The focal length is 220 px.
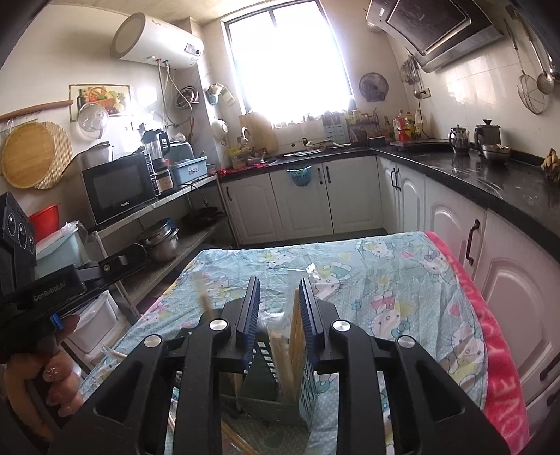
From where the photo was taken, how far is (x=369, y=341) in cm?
7.1

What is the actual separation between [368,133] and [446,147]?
979 mm

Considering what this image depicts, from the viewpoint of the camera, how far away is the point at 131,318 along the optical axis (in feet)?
2.66

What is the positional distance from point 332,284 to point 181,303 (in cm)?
38.3

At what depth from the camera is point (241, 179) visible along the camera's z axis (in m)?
1.69

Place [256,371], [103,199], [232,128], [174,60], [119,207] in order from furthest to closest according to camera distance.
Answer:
[232,128]
[174,60]
[119,207]
[103,199]
[256,371]

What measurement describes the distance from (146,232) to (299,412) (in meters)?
1.30

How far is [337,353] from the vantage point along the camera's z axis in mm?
70

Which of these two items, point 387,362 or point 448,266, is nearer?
point 387,362

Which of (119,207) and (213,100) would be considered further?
(213,100)

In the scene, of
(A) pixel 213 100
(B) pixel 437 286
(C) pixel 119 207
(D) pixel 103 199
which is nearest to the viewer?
(B) pixel 437 286

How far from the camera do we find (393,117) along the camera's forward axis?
164.6 centimetres

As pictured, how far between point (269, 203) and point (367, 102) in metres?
1.35

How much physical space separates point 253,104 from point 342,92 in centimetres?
92.7

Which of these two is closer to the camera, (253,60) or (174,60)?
(174,60)

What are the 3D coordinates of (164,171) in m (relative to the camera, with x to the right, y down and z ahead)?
(-0.700, -0.339, 1.151)

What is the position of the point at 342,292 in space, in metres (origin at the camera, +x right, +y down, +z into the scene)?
(0.128, 0.131, 0.415)

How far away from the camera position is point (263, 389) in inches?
8.02

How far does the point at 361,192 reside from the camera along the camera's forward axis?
5.038ft

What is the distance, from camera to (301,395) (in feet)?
0.51

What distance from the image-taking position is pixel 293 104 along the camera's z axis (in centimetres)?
194.0

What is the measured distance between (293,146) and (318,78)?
30.97 inches

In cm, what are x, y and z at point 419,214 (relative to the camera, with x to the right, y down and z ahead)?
(60.3, -6.0, 80.1)
